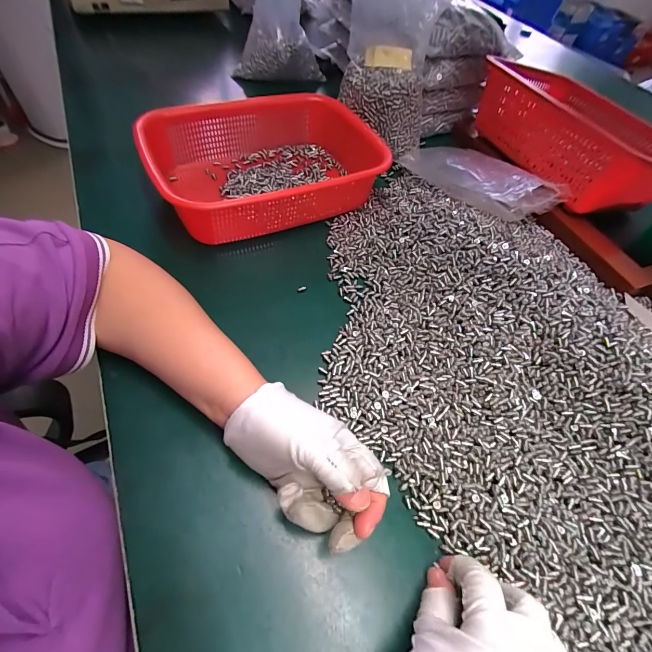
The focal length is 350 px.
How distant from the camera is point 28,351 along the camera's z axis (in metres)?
0.242

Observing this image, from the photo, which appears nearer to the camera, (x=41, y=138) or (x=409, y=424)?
(x=409, y=424)

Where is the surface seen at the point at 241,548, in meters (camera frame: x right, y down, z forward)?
(-0.061, 0.161, 0.252)

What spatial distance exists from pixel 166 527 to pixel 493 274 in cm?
37.2

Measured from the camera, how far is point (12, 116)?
5.077ft

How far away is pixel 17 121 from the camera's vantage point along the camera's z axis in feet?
5.073

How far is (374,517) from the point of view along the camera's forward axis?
0.741 feet

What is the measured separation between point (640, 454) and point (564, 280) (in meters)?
0.171

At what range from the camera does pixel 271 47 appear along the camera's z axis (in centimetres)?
62.2

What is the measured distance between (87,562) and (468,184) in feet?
1.726

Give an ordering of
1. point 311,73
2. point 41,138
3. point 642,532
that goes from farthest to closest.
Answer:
point 41,138
point 311,73
point 642,532

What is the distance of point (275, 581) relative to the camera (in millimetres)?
244

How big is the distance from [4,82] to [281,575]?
222.3cm

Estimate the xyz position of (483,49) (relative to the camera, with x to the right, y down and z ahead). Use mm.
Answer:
(241, -425, 537)

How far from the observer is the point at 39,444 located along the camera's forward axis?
243 millimetres

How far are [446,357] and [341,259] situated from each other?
16.9cm

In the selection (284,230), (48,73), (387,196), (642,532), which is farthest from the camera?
(48,73)

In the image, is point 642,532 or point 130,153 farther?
point 130,153

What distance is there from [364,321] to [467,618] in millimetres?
247

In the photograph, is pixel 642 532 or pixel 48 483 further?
pixel 642 532

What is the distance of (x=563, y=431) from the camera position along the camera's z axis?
1.042ft

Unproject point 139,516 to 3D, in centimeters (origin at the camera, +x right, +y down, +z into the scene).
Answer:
(-13.5, 13.7, 25.2)

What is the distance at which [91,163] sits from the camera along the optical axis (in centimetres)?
113.5
